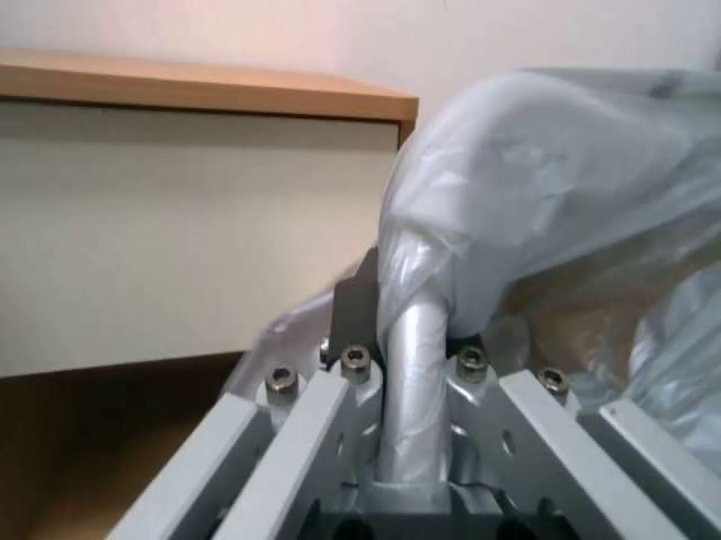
Input: Note to self: check how much farther the spot at (604, 37) is from the camera than the spot at (9, 196).
A) 40.8 centimeters
B) 28.7 centimeters
Output: A
Input: Need depth of the spot at (196, 322) from the camera.
A) 14.0 centimeters
B) 7.8 centimeters
C) 24.9 centimeters
Output: C
Input: Give me the range from the camera to the spot at (125, 259).
A) 10.8 centimeters
B) 5.1 centimeters
C) 22.7 centimeters
Output: C
Input: Estimate depth: the spot at (113, 298).
A) 23.1 centimeters
B) 50.6 centimeters
Output: A
Input: How much distance separates the camera from the spot at (192, 223)?
A) 4.7 centimeters
B) 8.0 centimeters
C) 13.6 centimeters
D) 23.1 centimeters
Output: D
